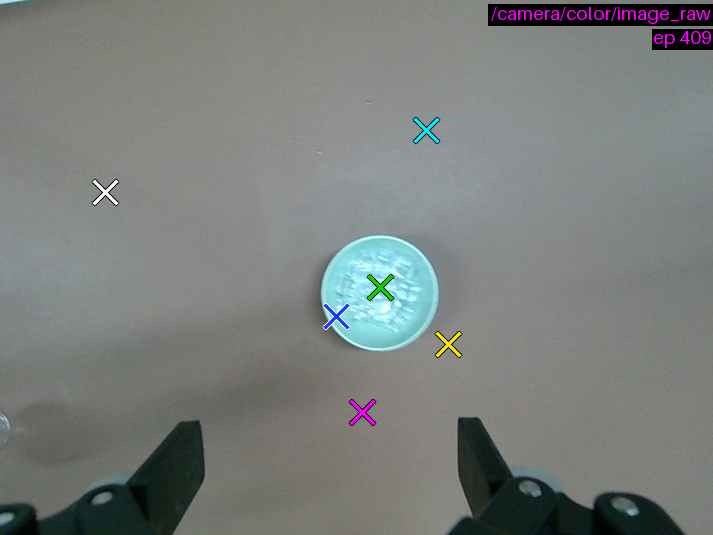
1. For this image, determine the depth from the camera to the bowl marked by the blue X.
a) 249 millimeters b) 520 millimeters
b) 520 millimeters
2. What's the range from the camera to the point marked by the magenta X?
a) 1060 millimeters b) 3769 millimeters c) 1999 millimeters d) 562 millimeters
d) 562 millimeters
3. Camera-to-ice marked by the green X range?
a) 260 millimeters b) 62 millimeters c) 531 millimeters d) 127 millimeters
c) 531 millimeters
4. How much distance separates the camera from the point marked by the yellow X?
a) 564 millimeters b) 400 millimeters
a) 564 millimeters
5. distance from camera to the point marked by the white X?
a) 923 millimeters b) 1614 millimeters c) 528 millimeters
c) 528 millimeters
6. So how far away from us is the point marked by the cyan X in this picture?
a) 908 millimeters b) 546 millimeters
b) 546 millimeters
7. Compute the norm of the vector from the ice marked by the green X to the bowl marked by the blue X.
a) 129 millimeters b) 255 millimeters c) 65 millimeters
c) 65 millimeters
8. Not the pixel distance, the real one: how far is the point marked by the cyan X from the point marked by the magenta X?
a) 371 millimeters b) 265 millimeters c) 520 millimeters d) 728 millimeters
a) 371 millimeters
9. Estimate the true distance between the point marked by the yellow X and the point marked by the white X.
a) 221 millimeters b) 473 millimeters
b) 473 millimeters
